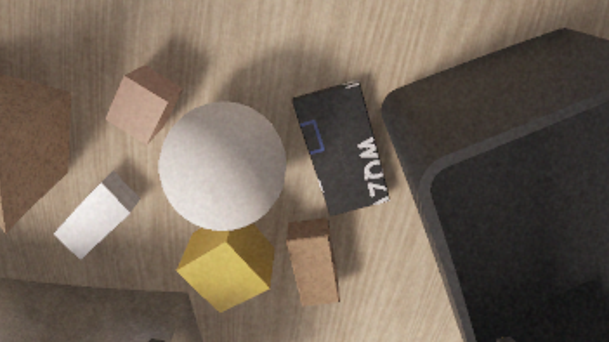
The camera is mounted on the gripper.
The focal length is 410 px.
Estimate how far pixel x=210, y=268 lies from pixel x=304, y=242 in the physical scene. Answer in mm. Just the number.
58
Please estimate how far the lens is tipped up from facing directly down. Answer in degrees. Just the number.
26
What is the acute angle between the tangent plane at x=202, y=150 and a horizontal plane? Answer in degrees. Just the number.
38
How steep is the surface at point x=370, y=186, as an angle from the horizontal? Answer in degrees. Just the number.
0
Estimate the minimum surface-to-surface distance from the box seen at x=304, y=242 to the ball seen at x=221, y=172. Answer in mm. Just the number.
31
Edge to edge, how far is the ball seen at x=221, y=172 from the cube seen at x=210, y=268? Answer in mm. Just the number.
10
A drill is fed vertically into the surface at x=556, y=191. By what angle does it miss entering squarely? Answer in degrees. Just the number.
0
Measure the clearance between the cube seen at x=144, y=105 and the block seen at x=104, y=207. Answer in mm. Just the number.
46
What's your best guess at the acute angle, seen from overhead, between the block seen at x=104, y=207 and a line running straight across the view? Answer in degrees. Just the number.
38
